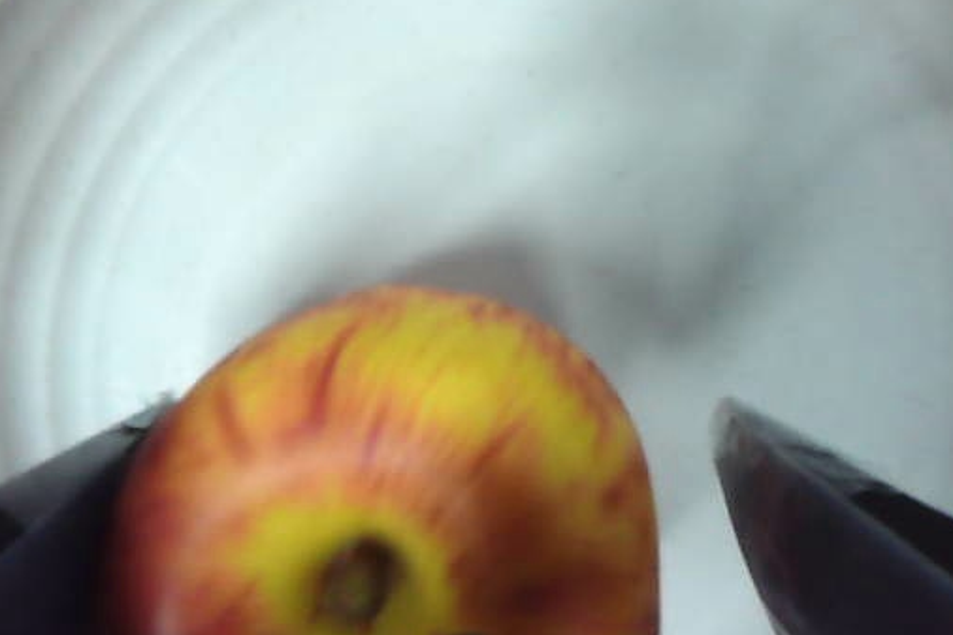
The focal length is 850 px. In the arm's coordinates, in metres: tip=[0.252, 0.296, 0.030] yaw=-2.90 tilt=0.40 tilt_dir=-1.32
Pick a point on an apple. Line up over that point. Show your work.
Apple: pixel (405, 473)
Where the gripper would land: (451, 423)
Error right in the image ~ -0.006 m
Error up in the image ~ 0.002 m
Image right, in the arm's axes = (cos(yaw), sin(yaw)) = (cos(-2.90), sin(-2.90)) = (-0.971, -0.239)
Image up, in the arm's axes = (-sin(yaw), cos(yaw)) = (0.239, -0.971)
Move = error right * image right + error up * image up = -0.006 * (-0.971, -0.239) + 0.002 * (0.239, -0.971) = (0.006, -0.001) m
New position = tip + move = (0.252, 0.296) + (0.006, -0.001) = (0.258, 0.295) m
Distance to move = sqrt(0.006**2 + (-0.001)**2) = 0.006 m
Lined up before moving (within 0.02 m)? 0.006 < 0.02, so yes
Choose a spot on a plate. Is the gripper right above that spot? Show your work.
Plate: pixel (677, 81)
Where the gripper would land: (451, 423)
Error right in the image ~ 0.039 m
Error up in the image ~ 0.059 m
Image right, in the arm's axes = (cos(yaw), sin(yaw)) = (cos(-2.90), sin(-2.90)) = (-0.971, -0.239)
Image up, in the arm's axes = (-sin(yaw), cos(yaw)) = (0.239, -0.971)
Move = error right * image right + error up * image up = 0.039 * (-0.971, -0.239) + 0.059 * (0.239, -0.971) = (-0.024, -0.067) m
New position = tip + move = (0.252, 0.296) + (-0.024, -0.067) = (0.228, 0.229) m
Distance to move = sqrt((-0.024)**2 + (-0.067)**2) = 0.071 m
Lined up (within 0.02 m)? 0.071 >= 0.02, so no
